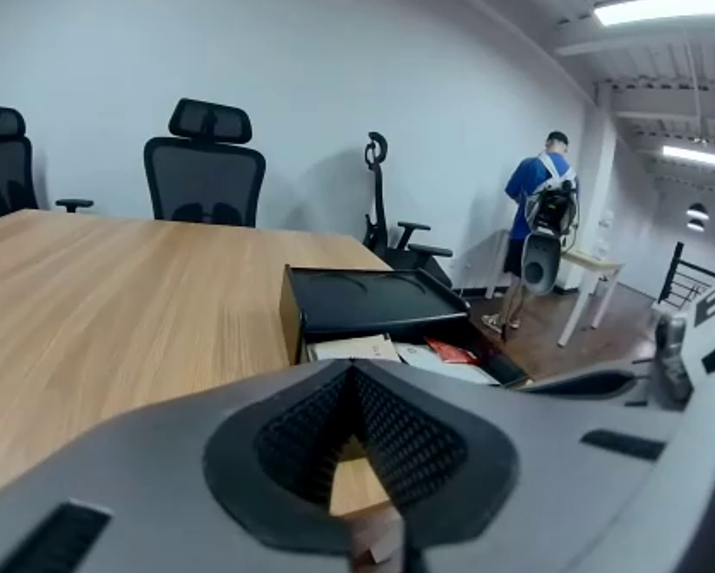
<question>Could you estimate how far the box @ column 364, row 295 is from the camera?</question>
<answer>approximately 0.359 m</answer>
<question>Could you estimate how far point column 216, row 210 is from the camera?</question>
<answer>approximately 0.981 m</answer>
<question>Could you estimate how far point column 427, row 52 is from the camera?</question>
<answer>approximately 1.323 m</answer>
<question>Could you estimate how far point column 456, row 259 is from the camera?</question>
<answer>approximately 2.245 m</answer>
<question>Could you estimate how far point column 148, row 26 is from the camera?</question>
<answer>approximately 0.721 m</answer>
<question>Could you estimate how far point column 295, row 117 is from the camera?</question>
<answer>approximately 1.292 m</answer>
